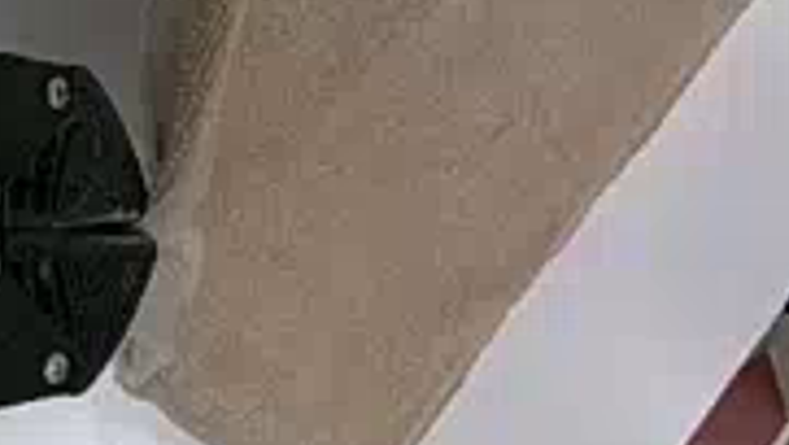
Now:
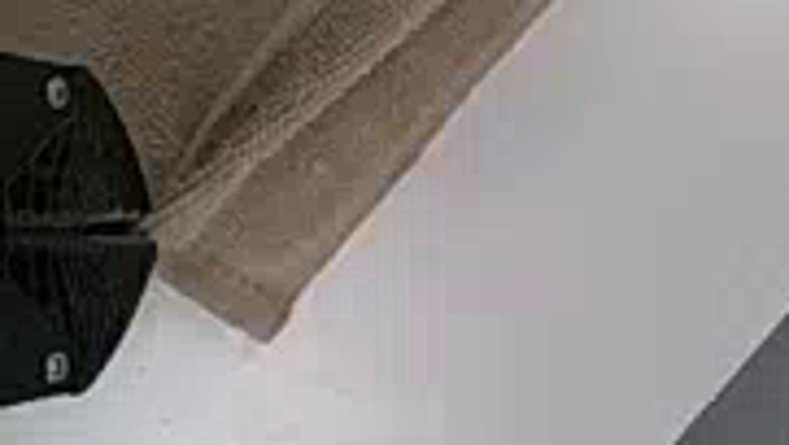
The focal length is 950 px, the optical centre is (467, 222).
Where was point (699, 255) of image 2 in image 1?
out of view
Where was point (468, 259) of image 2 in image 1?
out of view
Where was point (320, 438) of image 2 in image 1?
out of view
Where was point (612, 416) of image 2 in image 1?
out of view
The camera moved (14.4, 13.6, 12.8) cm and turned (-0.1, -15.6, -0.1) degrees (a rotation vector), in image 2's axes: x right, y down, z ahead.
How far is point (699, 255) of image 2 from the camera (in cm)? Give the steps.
Same point in image 1: out of view, so can't triangulate
Depth by eye ≈ 42.5 cm
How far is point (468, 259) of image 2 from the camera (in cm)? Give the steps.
Same point in image 1: out of view, so can't triangulate
Depth by eye ≈ 36.7 cm
